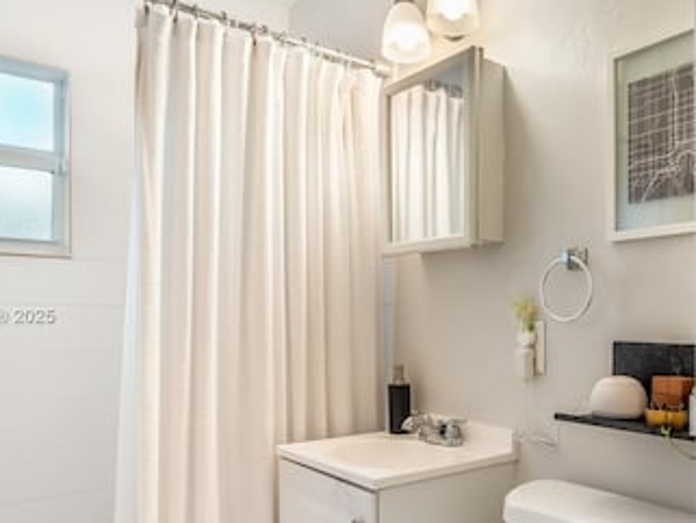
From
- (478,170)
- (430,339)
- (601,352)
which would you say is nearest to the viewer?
(601,352)

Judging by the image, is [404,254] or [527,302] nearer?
[527,302]

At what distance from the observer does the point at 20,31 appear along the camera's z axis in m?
2.56

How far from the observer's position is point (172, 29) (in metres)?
1.87

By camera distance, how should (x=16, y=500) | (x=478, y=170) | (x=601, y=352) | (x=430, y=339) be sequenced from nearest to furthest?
(x=601, y=352) < (x=478, y=170) < (x=430, y=339) < (x=16, y=500)

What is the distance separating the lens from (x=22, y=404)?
2419 mm

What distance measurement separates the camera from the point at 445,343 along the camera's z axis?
6.18 feet

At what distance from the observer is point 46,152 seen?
8.52ft

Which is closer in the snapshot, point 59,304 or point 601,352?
point 601,352

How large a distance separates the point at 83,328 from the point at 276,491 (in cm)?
115

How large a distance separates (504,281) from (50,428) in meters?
1.79

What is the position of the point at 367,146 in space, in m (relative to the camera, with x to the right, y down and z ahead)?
(0.09, -0.38, 2.11)

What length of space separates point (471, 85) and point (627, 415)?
983mm

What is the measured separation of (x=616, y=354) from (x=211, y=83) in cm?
134

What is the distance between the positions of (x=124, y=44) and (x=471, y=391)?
6.46 feet

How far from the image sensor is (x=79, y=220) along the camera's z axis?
2.58 m

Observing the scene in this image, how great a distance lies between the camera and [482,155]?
1640mm

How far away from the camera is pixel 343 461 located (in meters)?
1.61

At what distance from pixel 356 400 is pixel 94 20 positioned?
1797 millimetres

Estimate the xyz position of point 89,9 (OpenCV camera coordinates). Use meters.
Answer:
(-0.94, -0.94, 2.66)

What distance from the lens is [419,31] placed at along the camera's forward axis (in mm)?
1946

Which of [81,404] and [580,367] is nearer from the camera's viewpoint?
[580,367]

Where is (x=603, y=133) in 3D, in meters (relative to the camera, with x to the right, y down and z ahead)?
(0.62, -0.31, 1.40)
